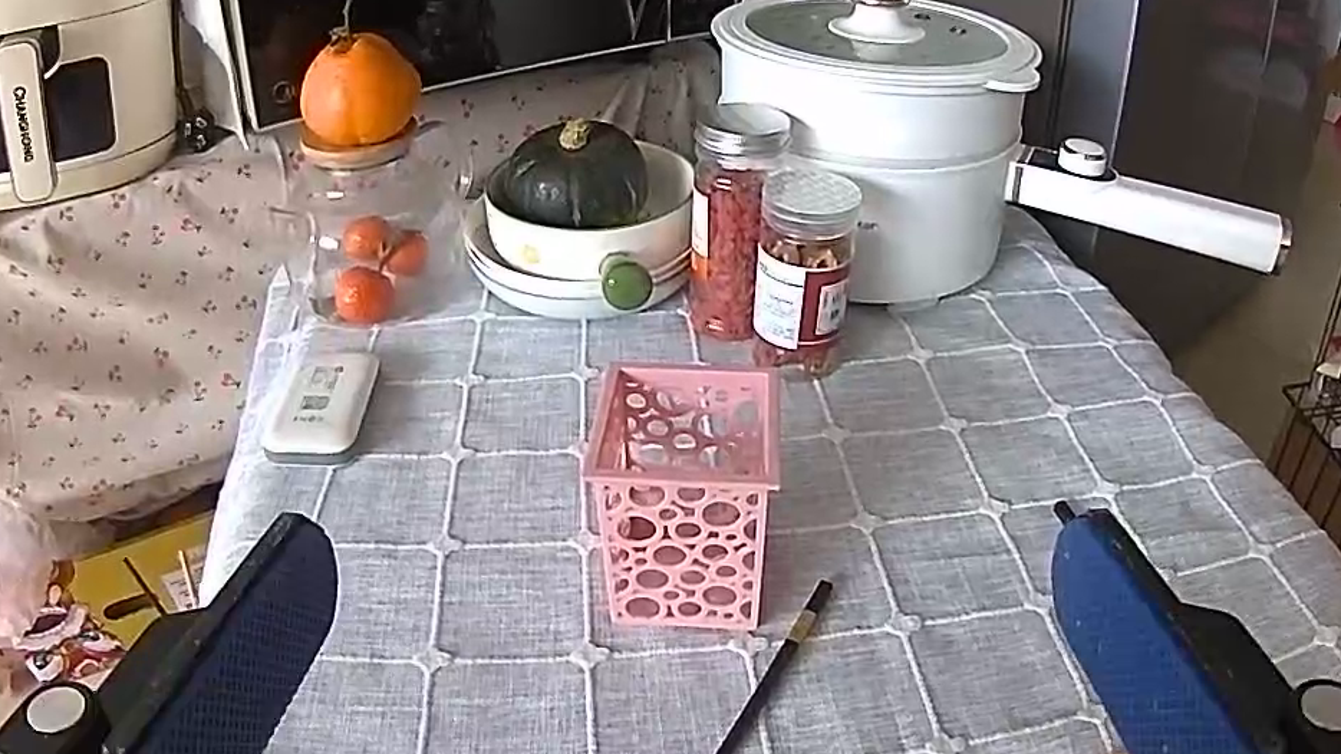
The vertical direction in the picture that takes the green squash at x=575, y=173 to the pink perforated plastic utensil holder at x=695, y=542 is down.
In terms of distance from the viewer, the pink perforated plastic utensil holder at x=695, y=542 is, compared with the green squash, closer.
